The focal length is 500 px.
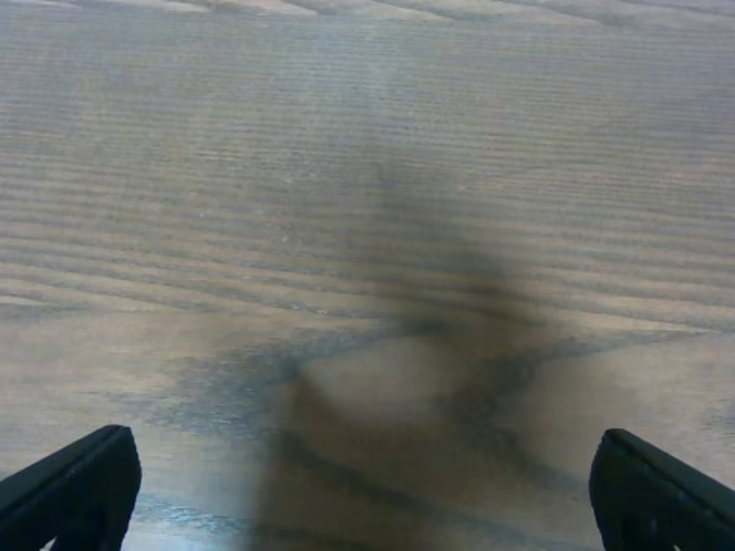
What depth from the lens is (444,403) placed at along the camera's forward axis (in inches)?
7.36

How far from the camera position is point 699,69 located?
26.2 centimetres

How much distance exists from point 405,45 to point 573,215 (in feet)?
0.418

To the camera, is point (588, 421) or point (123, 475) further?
point (588, 421)

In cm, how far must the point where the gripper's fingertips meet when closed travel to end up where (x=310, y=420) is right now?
9.2

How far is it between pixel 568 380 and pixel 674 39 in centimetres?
20.8

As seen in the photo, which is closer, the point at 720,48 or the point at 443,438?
the point at 443,438

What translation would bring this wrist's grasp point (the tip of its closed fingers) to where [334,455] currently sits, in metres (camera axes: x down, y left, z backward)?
(0.031, 0.009, -0.083)

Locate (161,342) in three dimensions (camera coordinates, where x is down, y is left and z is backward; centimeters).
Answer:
(2.6, 8.1, -19.4)

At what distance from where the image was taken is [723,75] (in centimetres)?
26.1

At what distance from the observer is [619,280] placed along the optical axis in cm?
21.0

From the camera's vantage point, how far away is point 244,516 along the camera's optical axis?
16.9 centimetres

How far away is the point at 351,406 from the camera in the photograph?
18.5cm

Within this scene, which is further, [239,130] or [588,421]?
[239,130]

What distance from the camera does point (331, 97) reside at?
249 mm

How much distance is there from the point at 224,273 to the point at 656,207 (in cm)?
19.3

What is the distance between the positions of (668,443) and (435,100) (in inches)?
7.11

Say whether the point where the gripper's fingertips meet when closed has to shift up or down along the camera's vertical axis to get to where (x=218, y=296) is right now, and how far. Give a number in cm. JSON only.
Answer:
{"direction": "up", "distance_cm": 2.5}

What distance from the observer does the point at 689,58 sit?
0.265 m

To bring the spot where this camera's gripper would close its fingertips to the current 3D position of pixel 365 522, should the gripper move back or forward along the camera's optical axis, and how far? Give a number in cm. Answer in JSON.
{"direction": "forward", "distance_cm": 7.4}

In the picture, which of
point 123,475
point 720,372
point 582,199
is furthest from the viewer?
point 582,199

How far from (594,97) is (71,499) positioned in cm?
27.0

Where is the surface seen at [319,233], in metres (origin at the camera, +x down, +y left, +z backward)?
(-0.018, 0.021, -0.216)

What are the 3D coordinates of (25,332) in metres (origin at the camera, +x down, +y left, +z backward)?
(0.023, 0.136, -0.193)

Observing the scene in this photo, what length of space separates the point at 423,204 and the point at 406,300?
4.7 cm

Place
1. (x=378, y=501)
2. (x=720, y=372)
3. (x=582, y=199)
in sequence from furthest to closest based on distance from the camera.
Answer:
(x=582, y=199), (x=720, y=372), (x=378, y=501)

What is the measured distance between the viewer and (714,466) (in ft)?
0.589
